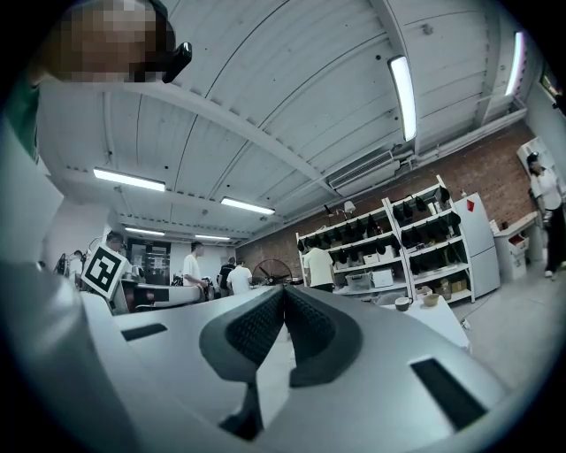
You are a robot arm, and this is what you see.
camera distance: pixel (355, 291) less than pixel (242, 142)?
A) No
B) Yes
A
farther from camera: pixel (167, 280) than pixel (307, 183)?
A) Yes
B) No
A
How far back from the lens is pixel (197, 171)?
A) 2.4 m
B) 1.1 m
A
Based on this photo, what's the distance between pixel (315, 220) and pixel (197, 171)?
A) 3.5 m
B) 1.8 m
A
